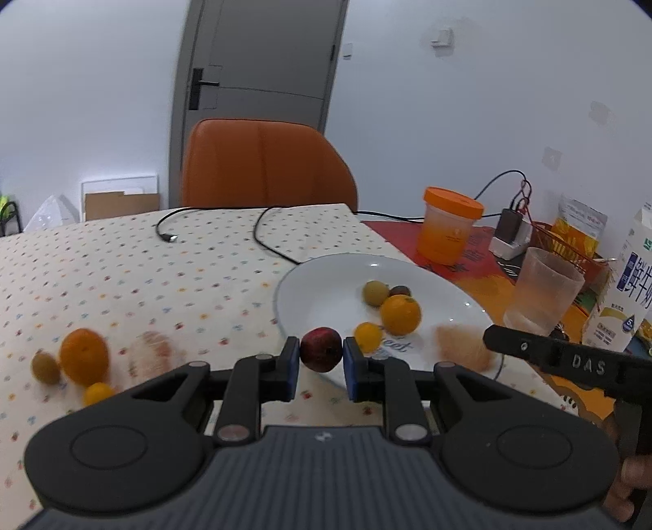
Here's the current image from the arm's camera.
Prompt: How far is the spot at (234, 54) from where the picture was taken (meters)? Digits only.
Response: 1.244

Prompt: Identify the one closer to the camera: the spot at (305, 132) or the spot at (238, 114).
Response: spot at (305, 132)

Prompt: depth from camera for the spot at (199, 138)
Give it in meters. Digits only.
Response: 0.521

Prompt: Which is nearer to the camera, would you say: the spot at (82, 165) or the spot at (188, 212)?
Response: spot at (188, 212)

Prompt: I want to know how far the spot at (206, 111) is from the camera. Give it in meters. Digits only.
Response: 1.353

